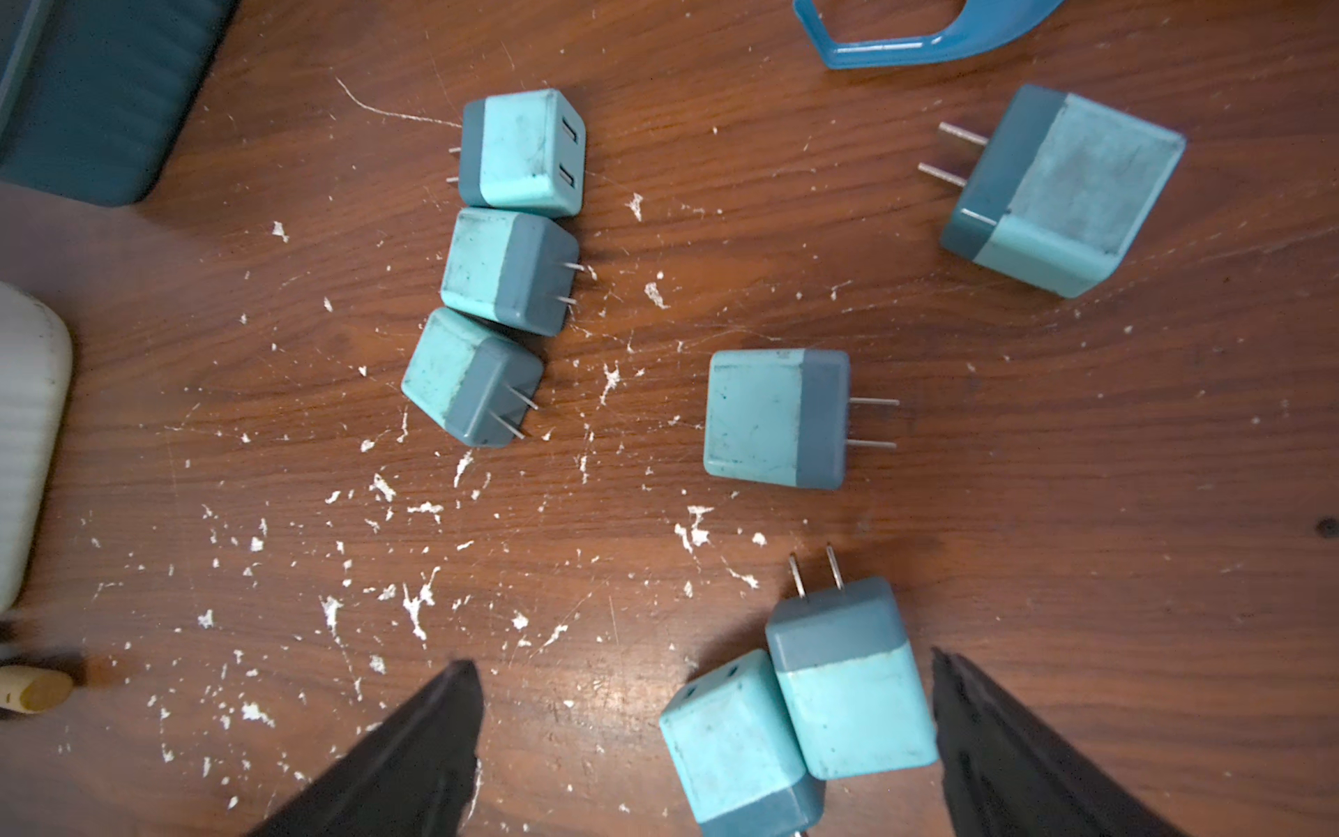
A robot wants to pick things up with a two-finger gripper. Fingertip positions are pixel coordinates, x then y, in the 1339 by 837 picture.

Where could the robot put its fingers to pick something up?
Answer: [[934, 175], [1154, 255]]

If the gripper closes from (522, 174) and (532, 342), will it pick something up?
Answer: No

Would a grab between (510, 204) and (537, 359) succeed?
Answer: No

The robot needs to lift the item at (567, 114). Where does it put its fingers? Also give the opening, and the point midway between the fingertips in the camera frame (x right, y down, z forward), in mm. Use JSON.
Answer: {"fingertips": [[436, 305], [597, 335]], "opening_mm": 90, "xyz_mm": [-79, -43, 212]}

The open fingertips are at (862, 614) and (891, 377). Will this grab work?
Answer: No

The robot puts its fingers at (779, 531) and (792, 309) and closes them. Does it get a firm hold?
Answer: Yes

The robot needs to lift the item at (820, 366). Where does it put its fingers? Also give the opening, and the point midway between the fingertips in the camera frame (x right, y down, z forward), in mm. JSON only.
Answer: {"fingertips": [[690, 414], [879, 423]], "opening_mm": 68, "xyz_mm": [35, -1, 173]}

